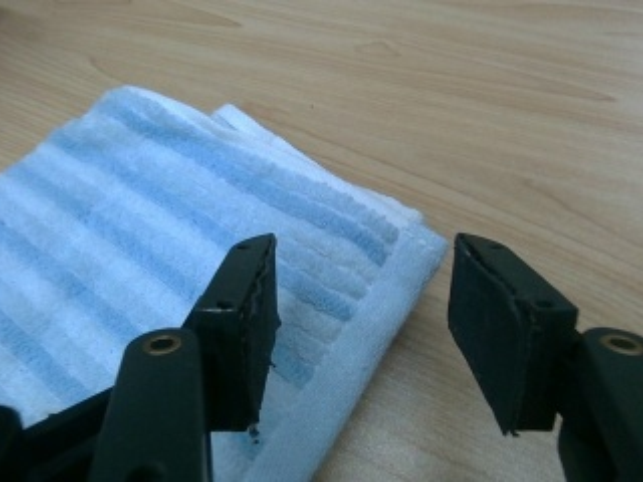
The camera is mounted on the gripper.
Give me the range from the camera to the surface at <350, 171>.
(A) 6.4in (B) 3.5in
(A)
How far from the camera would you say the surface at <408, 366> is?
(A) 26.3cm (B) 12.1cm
(B)
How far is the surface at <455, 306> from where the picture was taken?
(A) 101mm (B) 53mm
(A)
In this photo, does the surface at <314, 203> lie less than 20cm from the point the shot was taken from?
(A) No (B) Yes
(B)
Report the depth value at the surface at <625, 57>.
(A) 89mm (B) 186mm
(B)
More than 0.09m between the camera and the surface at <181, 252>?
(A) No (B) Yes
(B)
